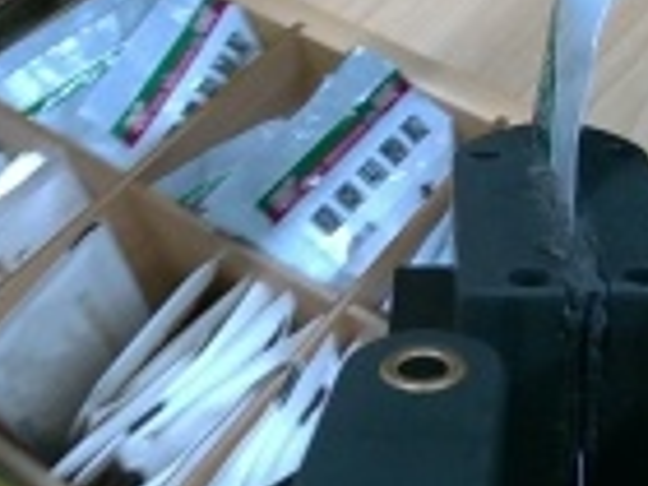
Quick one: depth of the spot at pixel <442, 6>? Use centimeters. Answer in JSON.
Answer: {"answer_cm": 40.9}
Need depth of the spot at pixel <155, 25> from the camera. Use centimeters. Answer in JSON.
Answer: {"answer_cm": 29.6}
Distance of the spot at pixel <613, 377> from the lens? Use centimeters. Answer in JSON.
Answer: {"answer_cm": 8.4}
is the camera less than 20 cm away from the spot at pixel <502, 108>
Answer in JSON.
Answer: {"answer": false}
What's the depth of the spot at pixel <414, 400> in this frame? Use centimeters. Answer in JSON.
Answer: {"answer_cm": 7.3}
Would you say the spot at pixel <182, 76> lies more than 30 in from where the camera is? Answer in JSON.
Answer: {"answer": false}
